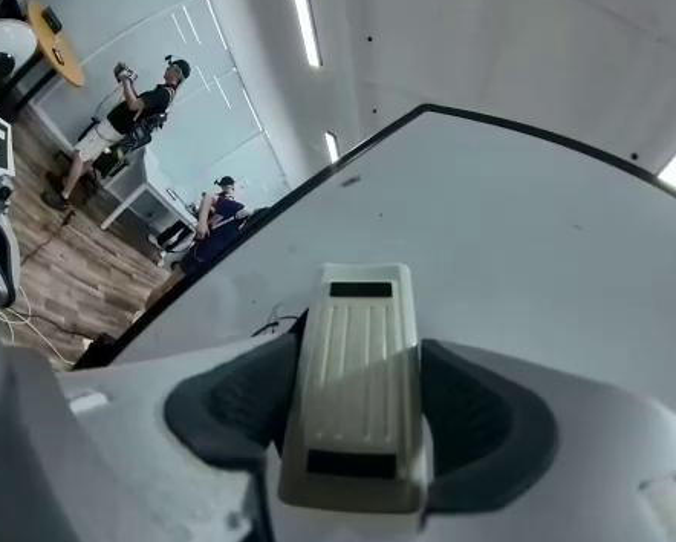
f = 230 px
Q1. what is distance of the eraser at <355, 383> to the camera
A1. approx. 0.09 m

Q2. Depth of the board at <559, 279> from the viewer?
A2. approx. 0.14 m

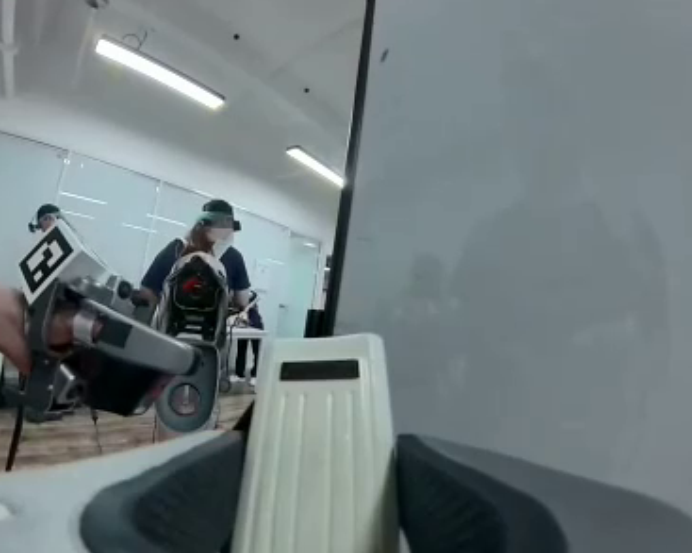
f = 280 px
Q3. what is distance of point <215, 148> to the camera
A3. approx. 3.83 m

Q4. Depth of the cream eraser at <315, 485> from the viewer?
A4. approx. 0.08 m

